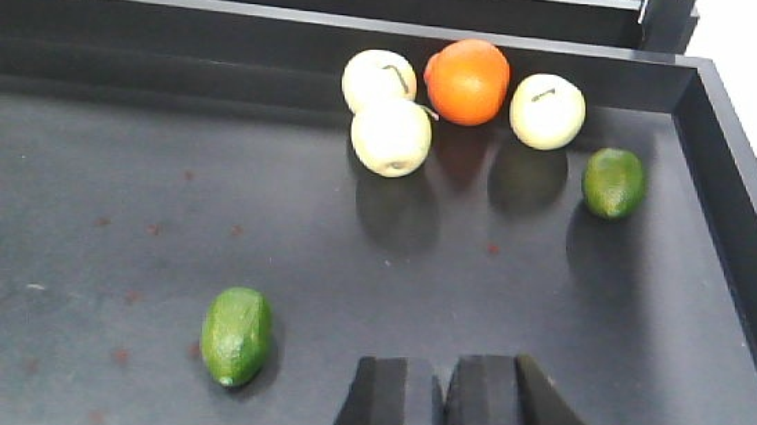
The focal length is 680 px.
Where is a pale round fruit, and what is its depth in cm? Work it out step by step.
Position in the image: (392, 129)
Edges: (352, 137), (431, 137)
Size in the image = 431 - 352 = 79 px
True size ≈ 7.9 cm
Distance = focal length · true size / size in the image = 680 · 7.9 / 79 = 68.0 cm
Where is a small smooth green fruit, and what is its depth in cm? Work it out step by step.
Position in the image: (613, 183)
Edges: (583, 183), (645, 183)
Size in the image = 645 - 583 = 62 px
True size ≈ 6.0 cm
Distance = focal length · true size / size in the image = 680 · 6.0 / 62 = 65.8 cm
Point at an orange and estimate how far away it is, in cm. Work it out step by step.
Position in the image: (468, 74)
Edges: (455, 42), (482, 122)
Size in the image = √((482 - 455)² + (122 - 42)²) = 84 px
True size ≈ 9.3 cm
Distance = focal length · true size / size in the image = 680 · 9.3 / 84 = 75.3 cm
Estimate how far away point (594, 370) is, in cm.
57.1
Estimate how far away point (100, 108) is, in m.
0.738
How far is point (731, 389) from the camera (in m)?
0.573
